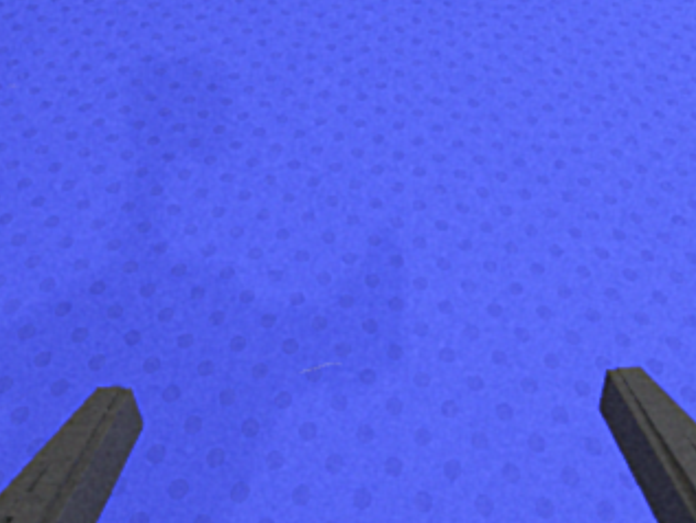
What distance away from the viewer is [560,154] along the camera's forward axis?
23.0 cm

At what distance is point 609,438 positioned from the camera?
0.169m

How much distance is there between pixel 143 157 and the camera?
228mm

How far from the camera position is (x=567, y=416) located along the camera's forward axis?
0.567ft

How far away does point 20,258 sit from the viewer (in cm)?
20.3

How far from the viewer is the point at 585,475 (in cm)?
16.4
